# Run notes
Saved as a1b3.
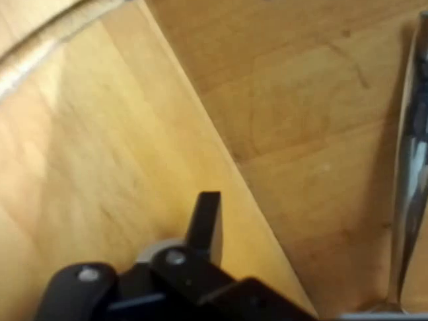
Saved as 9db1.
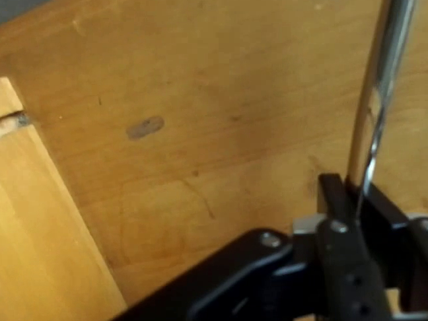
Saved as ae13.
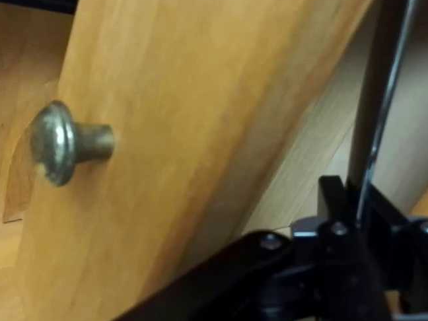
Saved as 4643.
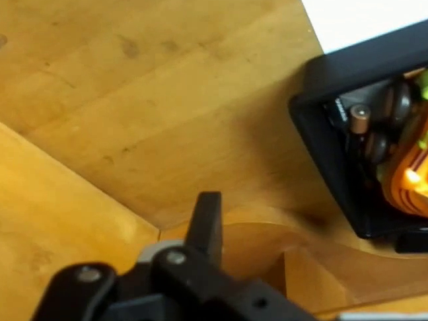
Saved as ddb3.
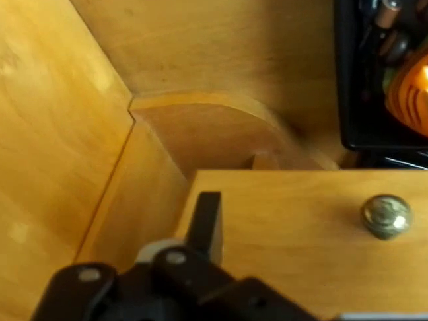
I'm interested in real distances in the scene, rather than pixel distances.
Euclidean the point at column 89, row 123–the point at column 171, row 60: 82 mm
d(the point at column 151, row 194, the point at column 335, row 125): 176 mm
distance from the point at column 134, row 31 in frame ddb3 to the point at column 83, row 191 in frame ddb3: 128 mm
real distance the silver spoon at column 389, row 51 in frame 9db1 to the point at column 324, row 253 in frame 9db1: 59 mm
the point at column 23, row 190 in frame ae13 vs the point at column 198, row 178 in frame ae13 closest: The point at column 198, row 178 in frame ae13
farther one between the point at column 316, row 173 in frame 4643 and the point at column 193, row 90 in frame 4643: The point at column 316, row 173 in frame 4643
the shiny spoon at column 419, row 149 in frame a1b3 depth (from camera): 183 mm
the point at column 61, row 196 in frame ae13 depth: 165 mm
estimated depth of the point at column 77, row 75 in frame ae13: 148 mm
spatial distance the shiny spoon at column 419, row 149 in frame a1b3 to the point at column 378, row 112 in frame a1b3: 22 mm
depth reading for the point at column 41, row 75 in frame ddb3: 344 mm
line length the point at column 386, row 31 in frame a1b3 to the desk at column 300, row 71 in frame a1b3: 37 mm
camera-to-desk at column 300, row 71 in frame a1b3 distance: 192 mm
